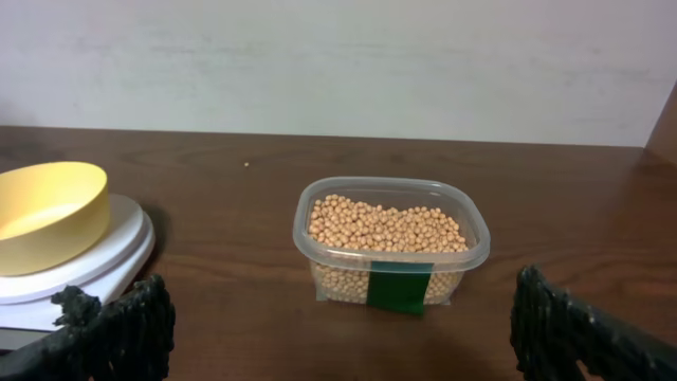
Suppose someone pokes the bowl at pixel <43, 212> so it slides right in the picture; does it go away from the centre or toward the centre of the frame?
toward the centre
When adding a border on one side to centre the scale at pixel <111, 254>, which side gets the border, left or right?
left
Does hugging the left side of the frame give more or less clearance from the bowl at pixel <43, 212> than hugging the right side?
less
